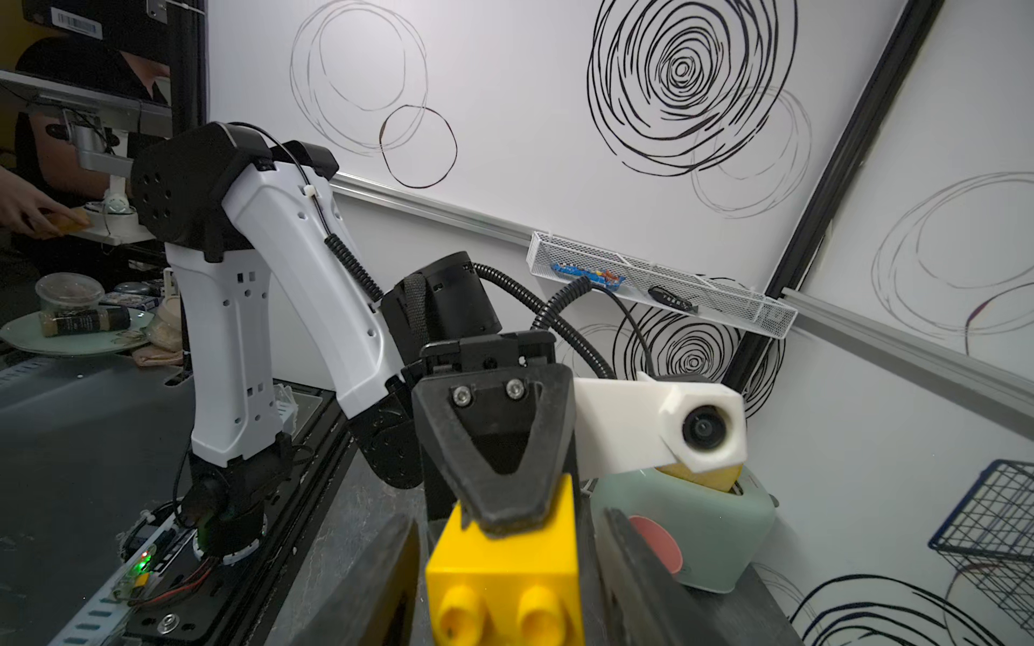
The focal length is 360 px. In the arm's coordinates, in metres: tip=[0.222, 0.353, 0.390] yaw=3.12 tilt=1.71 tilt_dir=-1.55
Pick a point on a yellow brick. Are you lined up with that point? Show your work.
Yellow brick: pixel (503, 563)
Where the gripper would land if lowered vertically: (508, 527)
Error right in the image ≈ -0.004 m
Error up in the image ≈ -0.019 m
Image right, in the arm's axes = (cos(yaw), sin(yaw)) = (cos(3.12), sin(3.12)) = (-1.000, 0.022)
Image up, in the arm's axes = (-sin(yaw), cos(yaw)) = (-0.022, -1.000)
Move = error right * image right + error up * image up = -0.004 * (-1.000, 0.022) + (-0.019) * (-0.022, -1.000) = (0.004, 0.019) m
Target = tip + move = (0.222, 0.353) + (0.004, 0.019) = (0.226, 0.372) m
Distance to move = sqrt(0.004^2 + 0.019^2) = 0.019 m
Lined up (within 0.02 m)? 0.019 < 0.02, so yes
